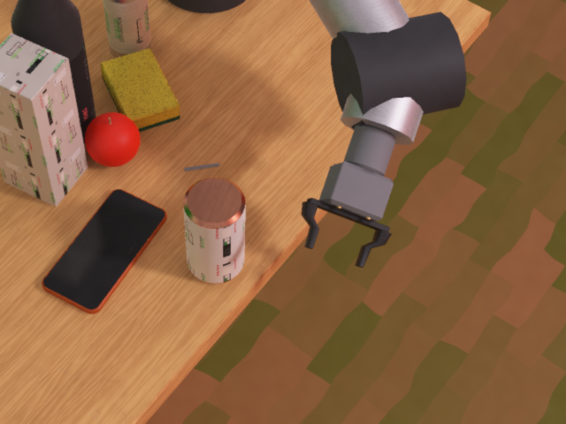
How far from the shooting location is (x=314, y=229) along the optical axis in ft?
3.815

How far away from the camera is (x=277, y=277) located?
2141mm

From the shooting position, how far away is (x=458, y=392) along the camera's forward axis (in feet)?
6.625

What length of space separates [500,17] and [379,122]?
4.928ft

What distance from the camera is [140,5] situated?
1377mm

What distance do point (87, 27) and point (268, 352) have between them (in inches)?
31.32

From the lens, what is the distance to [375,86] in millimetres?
1143

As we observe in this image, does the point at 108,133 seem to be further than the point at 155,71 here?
No

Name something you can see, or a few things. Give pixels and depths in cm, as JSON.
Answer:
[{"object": "box", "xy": [38, 121], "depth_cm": 118.7}, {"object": "can", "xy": [215, 230], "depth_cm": 117.0}]

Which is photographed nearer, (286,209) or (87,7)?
(286,209)

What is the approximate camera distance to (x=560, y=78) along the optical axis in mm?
2457

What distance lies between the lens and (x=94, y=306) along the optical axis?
123.4 cm

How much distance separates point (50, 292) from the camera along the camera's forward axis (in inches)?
49.02

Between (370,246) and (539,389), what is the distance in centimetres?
97.3

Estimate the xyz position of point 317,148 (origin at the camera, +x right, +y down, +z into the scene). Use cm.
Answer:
(4.3, -7.8, 138.0)

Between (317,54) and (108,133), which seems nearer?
(108,133)

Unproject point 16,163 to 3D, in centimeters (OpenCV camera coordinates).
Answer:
(-30.6, -5.5, 128.1)

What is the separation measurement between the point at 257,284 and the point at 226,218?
135mm
